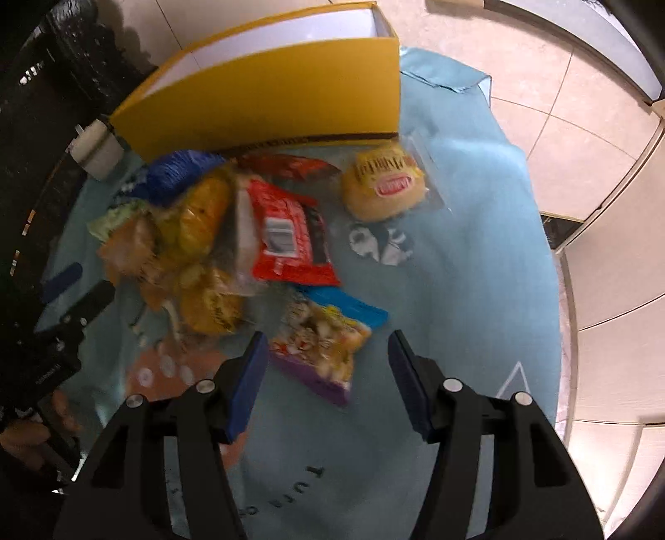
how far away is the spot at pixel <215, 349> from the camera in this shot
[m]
0.181 meters
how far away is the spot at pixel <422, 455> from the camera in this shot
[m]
0.130 meters
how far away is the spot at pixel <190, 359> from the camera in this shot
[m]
0.181 meters
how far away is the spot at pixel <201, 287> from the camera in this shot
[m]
0.177 meters
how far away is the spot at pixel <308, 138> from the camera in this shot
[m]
0.235 meters
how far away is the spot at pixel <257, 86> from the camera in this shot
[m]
0.172 meters
